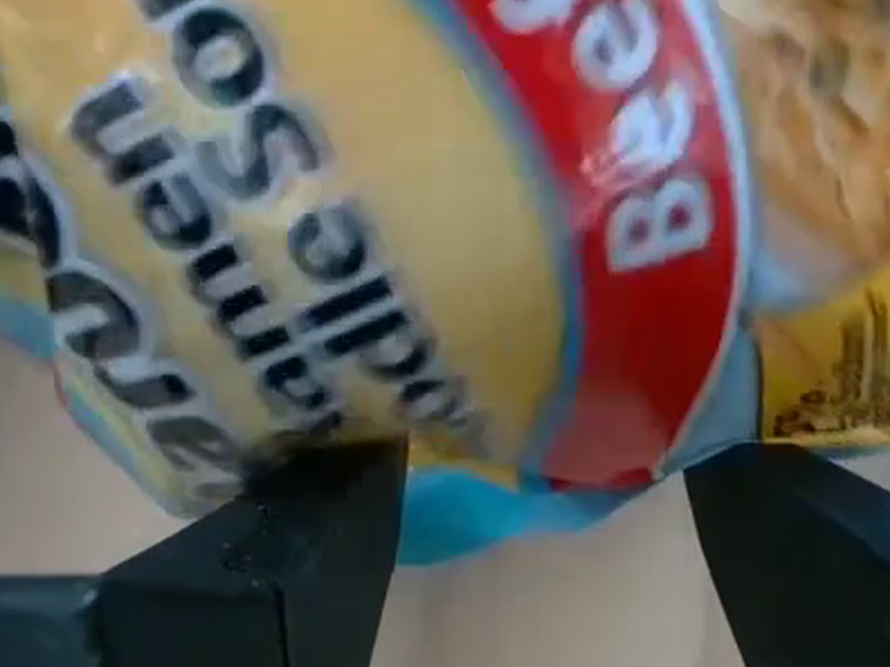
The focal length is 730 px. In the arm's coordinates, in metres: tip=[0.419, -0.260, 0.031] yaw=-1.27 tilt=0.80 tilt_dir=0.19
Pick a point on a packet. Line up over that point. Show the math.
Packet: at (356, 158)
Where the gripper would land: (541, 428)
Offset right in the picture ≈ -0.027 m
Offset up in the picture ≈ 0.011 m
Picture right, in the arm's axes = (cos(yaw), sin(yaw)) = (cos(-1.27), sin(-1.27)) = (0.296, -0.955)
Picture up, in the arm's axes = (-sin(yaw), cos(yaw)) = (0.955, 0.296)
Move = offset right * picture right + offset up * picture up = -0.027 * (0.296, -0.955) + 0.011 * (0.955, 0.296) = (0.003, 0.029) m
Goal = tip + move = (0.419, -0.260) + (0.003, 0.029) = (0.422, -0.231) m
Distance to move = sqrt(0.003^2 + 0.029^2) = 0.029 m
Lined up already (within 0.02 m)? 0.029 >= 0.02, so no
